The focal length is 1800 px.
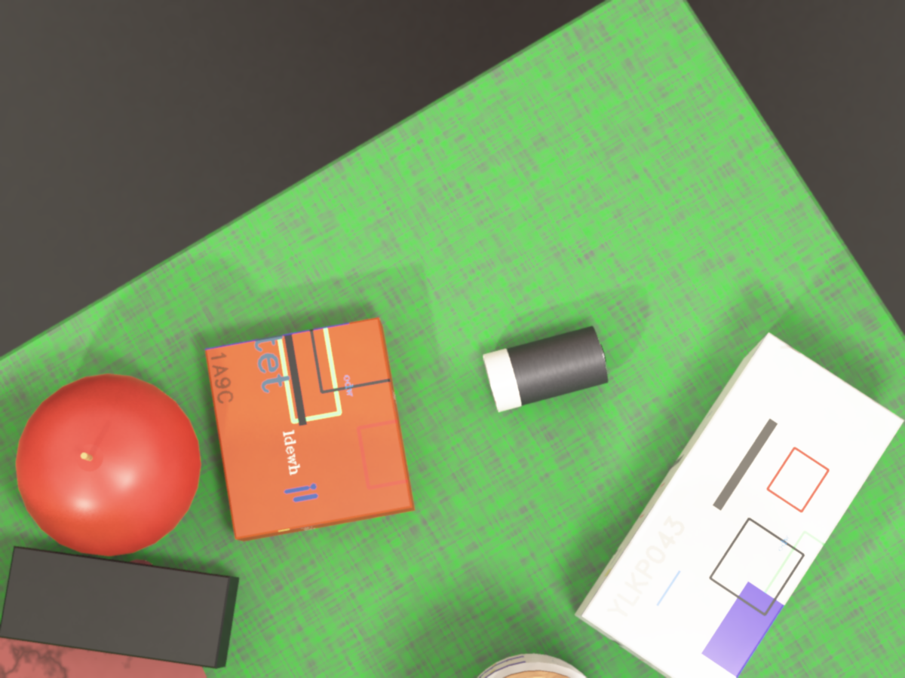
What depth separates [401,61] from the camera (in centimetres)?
169.0

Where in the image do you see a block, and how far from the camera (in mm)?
(119, 607), 760 mm

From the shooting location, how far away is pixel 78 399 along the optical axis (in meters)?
0.738

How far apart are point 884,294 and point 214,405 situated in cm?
100.5

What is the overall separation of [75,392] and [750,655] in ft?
0.963

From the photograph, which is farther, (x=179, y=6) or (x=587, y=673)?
(x=179, y=6)

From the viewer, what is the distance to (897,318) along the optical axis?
164.0 cm

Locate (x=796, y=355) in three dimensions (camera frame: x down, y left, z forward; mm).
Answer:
(7, -137, 717)

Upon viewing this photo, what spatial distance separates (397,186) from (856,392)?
22.9 cm

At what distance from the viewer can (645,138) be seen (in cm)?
81.2

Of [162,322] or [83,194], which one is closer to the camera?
[162,322]

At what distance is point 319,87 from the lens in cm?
168.8

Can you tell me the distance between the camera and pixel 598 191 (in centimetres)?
80.9

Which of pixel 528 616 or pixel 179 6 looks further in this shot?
pixel 179 6

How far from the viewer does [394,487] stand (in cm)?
76.6

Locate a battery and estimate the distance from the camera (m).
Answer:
(546, 368), 0.772 m

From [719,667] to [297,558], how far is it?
196 mm

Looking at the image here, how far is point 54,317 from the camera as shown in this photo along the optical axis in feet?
5.457

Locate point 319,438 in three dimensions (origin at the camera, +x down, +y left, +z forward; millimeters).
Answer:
(43, 57, 770)
